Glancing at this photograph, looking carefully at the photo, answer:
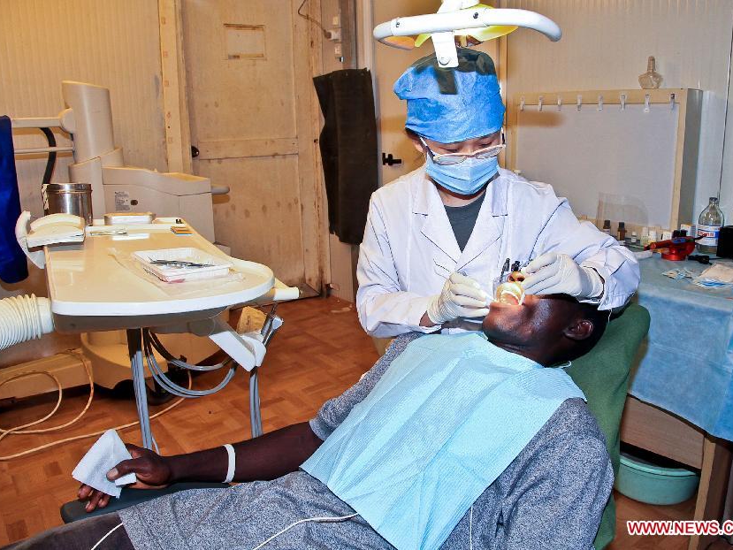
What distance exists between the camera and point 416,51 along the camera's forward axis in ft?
11.4

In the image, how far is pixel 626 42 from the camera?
2.47 metres

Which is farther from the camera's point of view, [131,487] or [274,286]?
[274,286]

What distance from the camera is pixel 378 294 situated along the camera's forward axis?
1682 millimetres

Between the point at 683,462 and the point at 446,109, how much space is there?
4.54 feet

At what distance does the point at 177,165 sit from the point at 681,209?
268 centimetres

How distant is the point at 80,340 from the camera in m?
3.32

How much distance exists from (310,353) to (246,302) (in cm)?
208

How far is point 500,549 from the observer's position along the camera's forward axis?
1.11 meters

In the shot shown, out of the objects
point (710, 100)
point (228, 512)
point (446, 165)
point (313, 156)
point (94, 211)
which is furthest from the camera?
point (313, 156)

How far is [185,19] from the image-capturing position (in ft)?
12.4

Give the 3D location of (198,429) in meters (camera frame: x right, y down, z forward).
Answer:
(-0.69, 0.63, 2.72)

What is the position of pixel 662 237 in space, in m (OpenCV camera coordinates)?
(1.08, -0.14, 2.41)

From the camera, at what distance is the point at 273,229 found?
4356mm

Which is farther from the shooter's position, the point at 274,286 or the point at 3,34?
the point at 3,34

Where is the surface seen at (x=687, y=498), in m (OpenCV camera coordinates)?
(1.05, 0.73, 2.16)

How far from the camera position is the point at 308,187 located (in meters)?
4.44

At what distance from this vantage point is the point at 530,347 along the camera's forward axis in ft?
4.19

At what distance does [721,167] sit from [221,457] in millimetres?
1920

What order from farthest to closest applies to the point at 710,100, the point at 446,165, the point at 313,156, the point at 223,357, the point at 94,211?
1. the point at 313,156
2. the point at 223,357
3. the point at 94,211
4. the point at 710,100
5. the point at 446,165

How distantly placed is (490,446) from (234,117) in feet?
10.9

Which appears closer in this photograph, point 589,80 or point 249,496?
point 249,496

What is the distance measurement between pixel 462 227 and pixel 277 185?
282cm
